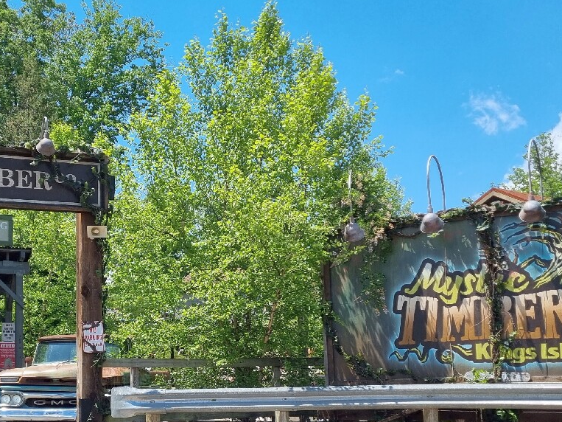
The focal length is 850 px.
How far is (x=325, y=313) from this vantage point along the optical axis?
13119 millimetres

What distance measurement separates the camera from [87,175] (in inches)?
495

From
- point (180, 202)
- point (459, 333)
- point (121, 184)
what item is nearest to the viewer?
point (459, 333)

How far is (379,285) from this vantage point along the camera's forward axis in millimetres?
12894

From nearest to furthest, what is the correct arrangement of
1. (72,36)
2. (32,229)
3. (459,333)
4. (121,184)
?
(459,333)
(121,184)
(32,229)
(72,36)

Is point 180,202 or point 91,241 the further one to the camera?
point 180,202

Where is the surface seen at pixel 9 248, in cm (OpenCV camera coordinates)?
(-651, 91, 1981)

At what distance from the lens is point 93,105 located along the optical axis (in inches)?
1659

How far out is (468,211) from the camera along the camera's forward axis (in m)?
12.2

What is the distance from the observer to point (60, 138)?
30103mm

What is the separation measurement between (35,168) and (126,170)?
25.3 feet

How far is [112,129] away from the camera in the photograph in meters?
40.1

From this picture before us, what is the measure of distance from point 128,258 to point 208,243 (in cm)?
258

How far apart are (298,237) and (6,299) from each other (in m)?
10.6

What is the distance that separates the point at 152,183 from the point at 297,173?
10.5ft

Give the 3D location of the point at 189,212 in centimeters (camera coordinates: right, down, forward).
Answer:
(-181, 4, 1664)

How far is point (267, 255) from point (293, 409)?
2.86 m

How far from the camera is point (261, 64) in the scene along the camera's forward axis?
31282mm

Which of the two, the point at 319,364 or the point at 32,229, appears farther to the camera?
the point at 32,229

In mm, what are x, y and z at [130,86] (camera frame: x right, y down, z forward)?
(-7734, -6367, 42983)

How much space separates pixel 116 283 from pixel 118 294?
0.22 metres

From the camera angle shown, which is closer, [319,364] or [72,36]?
[319,364]

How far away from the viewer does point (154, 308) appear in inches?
589
